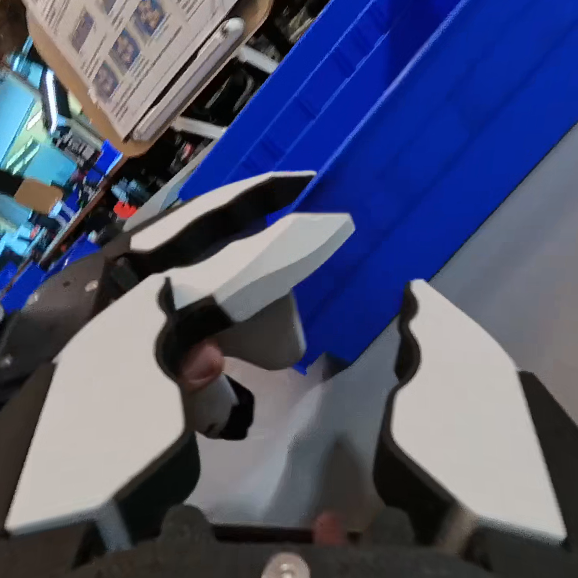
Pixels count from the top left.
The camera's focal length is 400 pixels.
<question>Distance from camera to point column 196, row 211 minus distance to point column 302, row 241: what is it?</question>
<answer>Point column 196, row 211 sits deeper in the scene than point column 302, row 241, by 1.7 inches.</answer>
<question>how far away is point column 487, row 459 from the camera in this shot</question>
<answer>The estimated depth of point column 487, row 459 from the camera is 2.7 inches.</answer>
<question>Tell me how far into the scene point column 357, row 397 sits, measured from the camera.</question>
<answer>From where the picture was taken, point column 357, row 397 is about 8.8 inches away.</answer>
